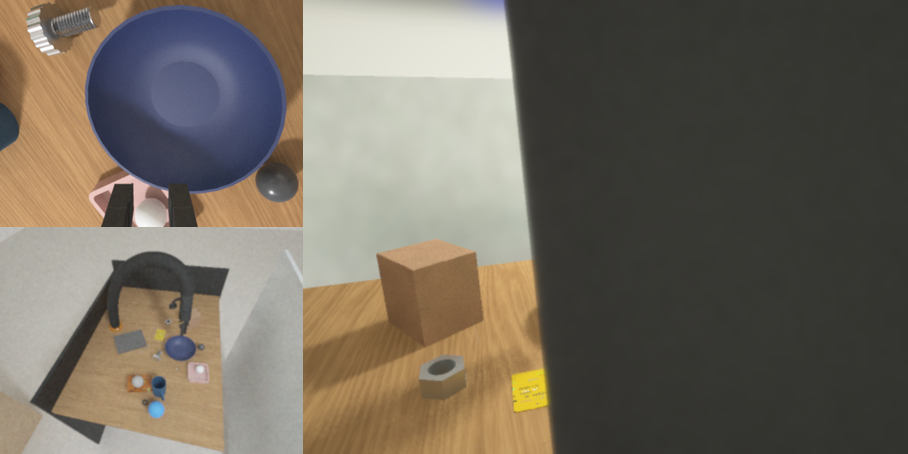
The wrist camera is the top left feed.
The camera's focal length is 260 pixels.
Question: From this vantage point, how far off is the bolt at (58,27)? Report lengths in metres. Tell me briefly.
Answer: Maybe 0.244 m.

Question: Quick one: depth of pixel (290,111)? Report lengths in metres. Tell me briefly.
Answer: That's 0.249 m.

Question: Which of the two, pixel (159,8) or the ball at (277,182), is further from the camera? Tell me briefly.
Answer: The farther one is the ball at (277,182).

